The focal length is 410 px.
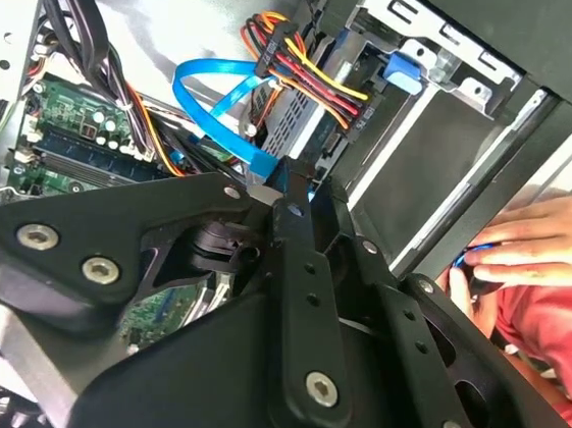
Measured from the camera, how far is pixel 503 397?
0.09 metres

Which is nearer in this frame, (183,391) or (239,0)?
(183,391)

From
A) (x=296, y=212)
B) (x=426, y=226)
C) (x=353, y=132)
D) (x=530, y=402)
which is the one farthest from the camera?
(x=426, y=226)

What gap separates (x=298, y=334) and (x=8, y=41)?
0.15 m

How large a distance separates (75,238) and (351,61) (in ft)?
0.48

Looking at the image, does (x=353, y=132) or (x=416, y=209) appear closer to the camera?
(x=353, y=132)

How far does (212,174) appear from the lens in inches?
4.48

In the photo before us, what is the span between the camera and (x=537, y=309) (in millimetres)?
620

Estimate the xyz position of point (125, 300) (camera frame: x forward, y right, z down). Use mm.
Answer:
(66, -26, 14)

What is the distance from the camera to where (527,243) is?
0.40 metres

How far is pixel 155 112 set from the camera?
0.27m

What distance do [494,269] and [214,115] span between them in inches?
12.56

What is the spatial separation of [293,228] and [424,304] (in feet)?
0.14

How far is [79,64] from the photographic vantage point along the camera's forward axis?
0.21 m

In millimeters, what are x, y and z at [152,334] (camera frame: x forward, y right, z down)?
(425, -141, 128)

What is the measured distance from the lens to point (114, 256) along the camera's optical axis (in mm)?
72

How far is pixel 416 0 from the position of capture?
147 millimetres
